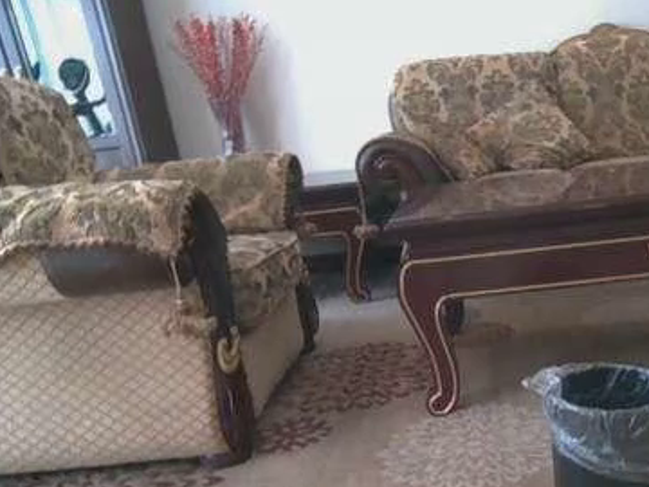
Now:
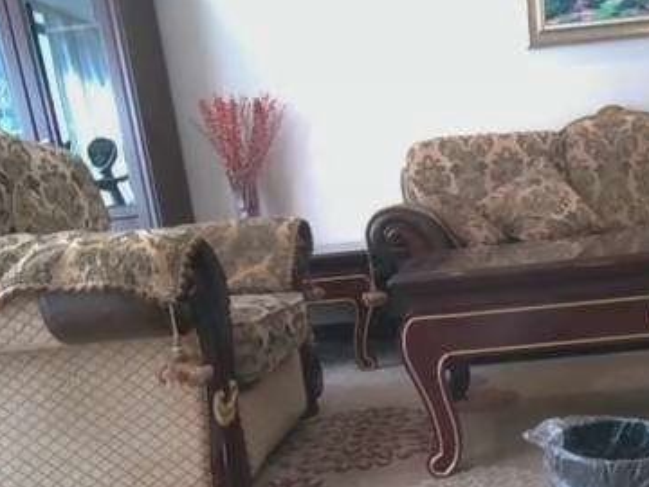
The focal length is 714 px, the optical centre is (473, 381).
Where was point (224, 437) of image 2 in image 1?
[229, 384]
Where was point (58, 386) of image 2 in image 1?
[63, 338]
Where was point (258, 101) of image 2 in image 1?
[238, 22]
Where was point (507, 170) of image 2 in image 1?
[497, 94]
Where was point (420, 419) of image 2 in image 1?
[417, 355]
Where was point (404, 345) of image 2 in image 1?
[402, 288]
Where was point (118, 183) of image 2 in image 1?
[93, 107]
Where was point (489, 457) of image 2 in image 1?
[486, 393]
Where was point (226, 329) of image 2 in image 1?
[224, 276]
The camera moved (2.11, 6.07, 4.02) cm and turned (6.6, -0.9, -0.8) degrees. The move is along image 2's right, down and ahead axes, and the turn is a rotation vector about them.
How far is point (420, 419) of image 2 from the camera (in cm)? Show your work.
Same point in image 1: (417, 355)
Lens distortion: small
With the camera's turn undone = (417, 355) rotated by (-6.6, 0.9, 0.8) degrees = (428, 437)
Disparity in y = 437 - 419 = 18 px
Pixels from centre = 437 - 381 = 56 px
Depth = (focal length * move down - pixels from centre * move ahead) / disparity = (714 * 6.07 - 56 * 4.02) / 18 = (4333.98 - 225.12) / 18 = 4108.86 / 18 = 228.3 cm
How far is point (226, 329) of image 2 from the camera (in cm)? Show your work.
Same point in image 1: (224, 276)
Lens distortion: small
With the camera's turn undone = (224, 276) rotated by (-6.6, 0.9, 0.8) degrees = (240, 356)
Disparity in y = 356 - 329 = 27 px
Pixels from centre = 356 - 381 = -25 px
Depth = (focal length * move down - pixels from centre * move ahead) / disparity = (714 * 6.07 - (-25) * 4.02) / 27 = (4333.98 - (-100.5)) / 27 = 4434.48 / 27 = 164.2 cm
